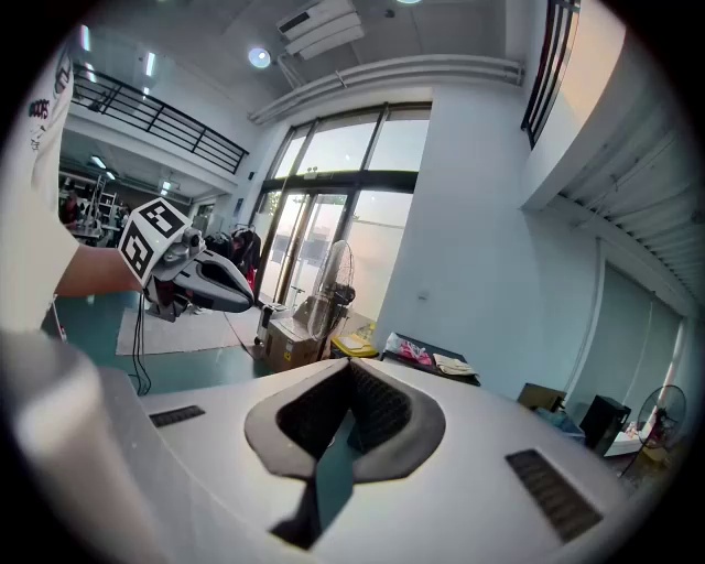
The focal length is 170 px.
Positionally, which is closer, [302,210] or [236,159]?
[302,210]

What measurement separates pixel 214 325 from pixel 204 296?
97.51 inches

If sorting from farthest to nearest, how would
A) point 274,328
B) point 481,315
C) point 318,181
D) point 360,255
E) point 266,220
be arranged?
point 266,220 > point 318,181 > point 360,255 > point 274,328 > point 481,315

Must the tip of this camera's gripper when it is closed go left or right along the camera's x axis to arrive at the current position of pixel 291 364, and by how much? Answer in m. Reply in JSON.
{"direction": "left", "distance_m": 0.579}

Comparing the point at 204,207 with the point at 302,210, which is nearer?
the point at 302,210

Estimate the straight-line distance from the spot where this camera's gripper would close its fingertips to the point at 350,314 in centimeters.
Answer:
208.2

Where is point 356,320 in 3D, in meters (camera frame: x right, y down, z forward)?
(0.056, 0.539, 2.244)

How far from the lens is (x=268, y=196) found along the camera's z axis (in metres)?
3.307

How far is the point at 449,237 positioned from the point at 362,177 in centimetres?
158.2

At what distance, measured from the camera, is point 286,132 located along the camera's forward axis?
10.718ft

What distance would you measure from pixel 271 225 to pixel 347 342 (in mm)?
2676

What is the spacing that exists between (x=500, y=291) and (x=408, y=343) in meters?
1.115

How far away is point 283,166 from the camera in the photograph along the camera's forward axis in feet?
10.526

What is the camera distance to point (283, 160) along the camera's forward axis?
3259mm

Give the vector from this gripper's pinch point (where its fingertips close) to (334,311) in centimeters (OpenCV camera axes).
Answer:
(-13.8, 19.4, 122.5)

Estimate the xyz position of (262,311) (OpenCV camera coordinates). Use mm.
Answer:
(-1067, 364, 1834)

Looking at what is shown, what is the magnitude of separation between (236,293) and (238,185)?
4.873m

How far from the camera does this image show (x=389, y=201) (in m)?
2.177

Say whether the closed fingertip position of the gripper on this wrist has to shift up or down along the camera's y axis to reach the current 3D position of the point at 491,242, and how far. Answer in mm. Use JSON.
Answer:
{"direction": "up", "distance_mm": 422}

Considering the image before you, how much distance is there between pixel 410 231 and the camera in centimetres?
167.6

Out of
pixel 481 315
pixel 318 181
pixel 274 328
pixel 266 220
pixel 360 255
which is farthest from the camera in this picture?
pixel 266 220

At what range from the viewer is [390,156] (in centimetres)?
214.6

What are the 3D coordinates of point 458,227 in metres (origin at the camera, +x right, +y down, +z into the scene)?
(1.072, -0.536, 1.471)

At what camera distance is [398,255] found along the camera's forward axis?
5.623ft

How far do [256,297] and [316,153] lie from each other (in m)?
3.109

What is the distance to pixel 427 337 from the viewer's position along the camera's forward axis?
1521 millimetres

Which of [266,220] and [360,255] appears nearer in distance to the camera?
[360,255]
